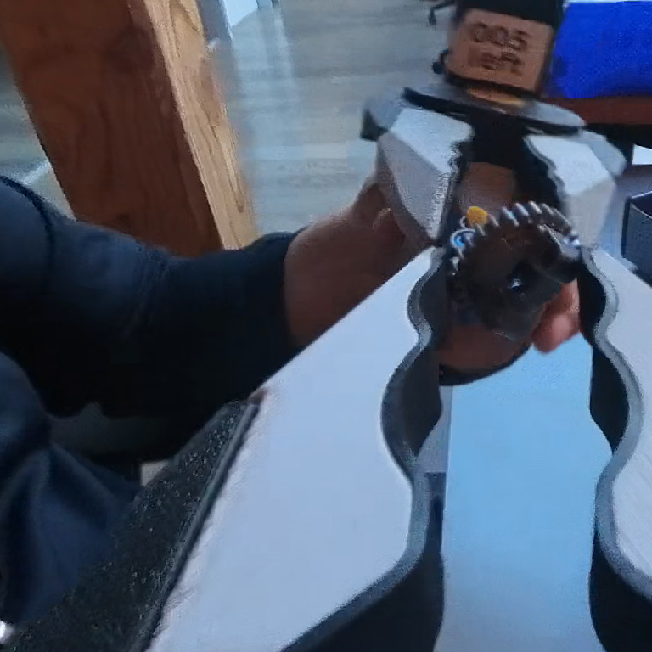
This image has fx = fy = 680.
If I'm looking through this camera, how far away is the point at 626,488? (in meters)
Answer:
0.073
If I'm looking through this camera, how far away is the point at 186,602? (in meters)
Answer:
0.074
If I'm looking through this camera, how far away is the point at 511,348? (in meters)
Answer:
0.265
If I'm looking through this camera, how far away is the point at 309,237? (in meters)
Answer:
0.400
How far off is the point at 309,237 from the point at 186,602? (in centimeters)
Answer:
33.5
